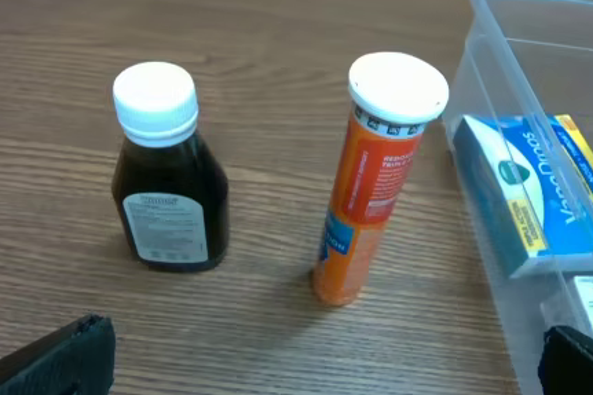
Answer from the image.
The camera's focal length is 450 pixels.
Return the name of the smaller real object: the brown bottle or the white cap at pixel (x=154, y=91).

the white cap

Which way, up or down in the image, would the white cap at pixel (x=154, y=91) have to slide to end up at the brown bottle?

down

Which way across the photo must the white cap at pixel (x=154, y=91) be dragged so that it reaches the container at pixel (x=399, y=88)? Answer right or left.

right

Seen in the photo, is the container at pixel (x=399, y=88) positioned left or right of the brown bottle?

right

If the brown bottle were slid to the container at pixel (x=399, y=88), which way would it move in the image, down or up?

up

